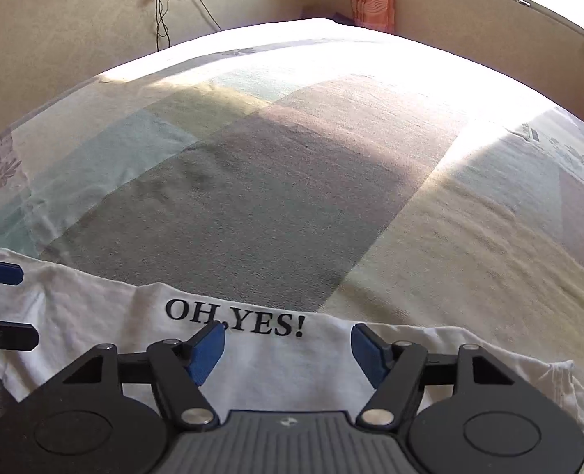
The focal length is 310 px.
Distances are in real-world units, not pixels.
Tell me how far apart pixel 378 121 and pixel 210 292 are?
291 millimetres

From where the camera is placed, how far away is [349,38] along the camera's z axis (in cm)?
72.3

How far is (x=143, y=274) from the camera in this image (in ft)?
0.678

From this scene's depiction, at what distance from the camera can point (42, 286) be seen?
194 millimetres

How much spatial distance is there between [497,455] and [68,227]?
0.332m

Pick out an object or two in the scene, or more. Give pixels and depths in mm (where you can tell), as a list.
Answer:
- pastel-blocked bedspread (299,181): 271 mm
- window (553,1)
- T-shirt (279,370): 160 mm

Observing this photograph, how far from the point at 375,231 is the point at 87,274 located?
231mm

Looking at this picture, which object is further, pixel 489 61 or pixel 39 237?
pixel 489 61

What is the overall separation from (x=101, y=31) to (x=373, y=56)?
122.1 cm

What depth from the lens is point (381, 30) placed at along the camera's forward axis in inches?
66.26

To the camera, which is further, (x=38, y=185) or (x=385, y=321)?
(x=38, y=185)

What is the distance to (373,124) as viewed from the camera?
0.347m

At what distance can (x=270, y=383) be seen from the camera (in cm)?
15.5

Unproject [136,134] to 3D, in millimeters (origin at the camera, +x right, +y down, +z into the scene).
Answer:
(-202, -137, 347)

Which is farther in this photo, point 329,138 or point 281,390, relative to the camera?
point 329,138

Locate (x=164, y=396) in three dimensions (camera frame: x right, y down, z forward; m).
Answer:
(-0.030, 0.037, 0.059)

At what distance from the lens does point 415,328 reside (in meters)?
0.174

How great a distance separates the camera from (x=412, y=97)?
1.381 feet
